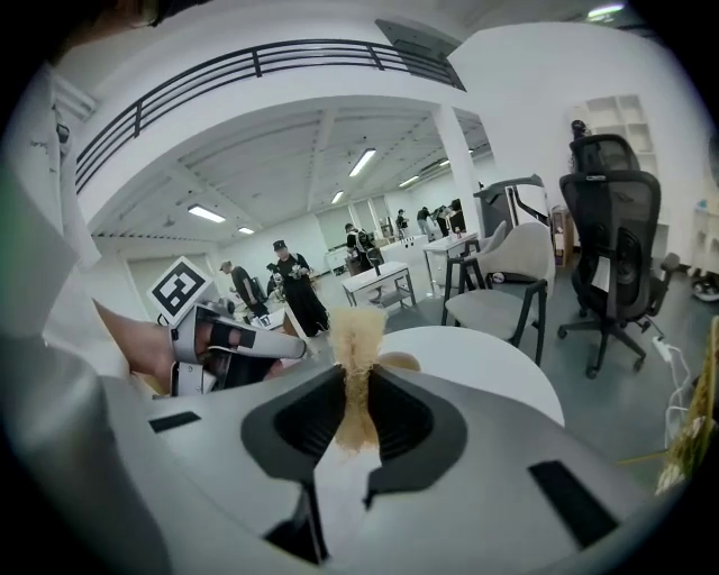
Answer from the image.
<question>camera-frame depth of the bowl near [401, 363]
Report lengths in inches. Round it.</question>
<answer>13 inches</answer>
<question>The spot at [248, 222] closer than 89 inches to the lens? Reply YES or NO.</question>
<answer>NO</answer>
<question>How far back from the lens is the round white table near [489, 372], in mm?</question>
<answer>249 millimeters</answer>
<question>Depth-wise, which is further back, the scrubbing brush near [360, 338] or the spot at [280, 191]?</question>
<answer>the spot at [280, 191]</answer>
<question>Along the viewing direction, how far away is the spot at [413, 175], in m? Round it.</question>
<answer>4.81 meters</answer>
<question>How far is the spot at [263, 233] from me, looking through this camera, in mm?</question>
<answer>4703 millimeters</answer>
